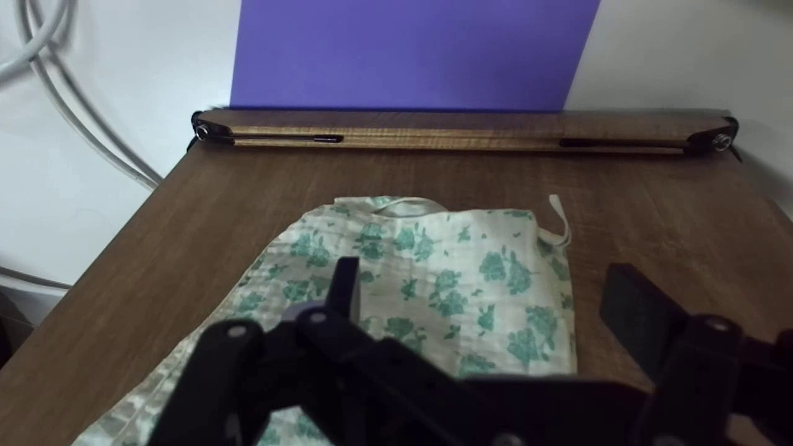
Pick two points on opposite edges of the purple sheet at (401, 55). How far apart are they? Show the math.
Actual span: about 26.6 cm
Edge pixels: (236, 55), (580, 55)
Span in pixels = 580 - 236 = 344 px
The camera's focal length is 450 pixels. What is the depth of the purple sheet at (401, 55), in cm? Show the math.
Distance = focal length * actual span / span in pixels = 450 * 26.6 / 344 = 34.8 cm
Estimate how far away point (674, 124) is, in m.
0.317
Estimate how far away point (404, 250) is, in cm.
24.3
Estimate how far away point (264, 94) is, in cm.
37.1
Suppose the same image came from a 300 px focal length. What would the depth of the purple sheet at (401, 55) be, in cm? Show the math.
Distance = focal length * actual span / span in pixels = 300 * 26.6 / 344 = 23.2 cm
